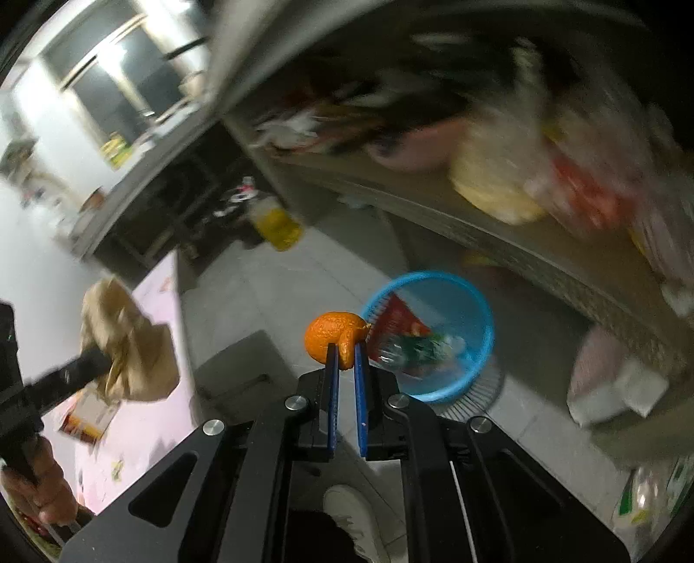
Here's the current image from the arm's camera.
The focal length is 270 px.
Question: Is the camera more than 200 centimetres away from point (217, 319)?
Answer: No.

Question: quick check: point (489, 292) or point (366, 231) closer to cam?
Answer: point (489, 292)

Question: Between point (253, 451) and point (346, 169), which is further from where the shot was taken?
Answer: point (346, 169)

Question: is point (228, 372) closer than 70 centimetres to the camera
Answer: No.

Question: Give me the depth of point (362, 194). Answer in cm. Just the number.
Answer: 56.8

Question: Q: distance between point (346, 169) and point (217, 319) (cm)? Just the number.
Answer: 94.2

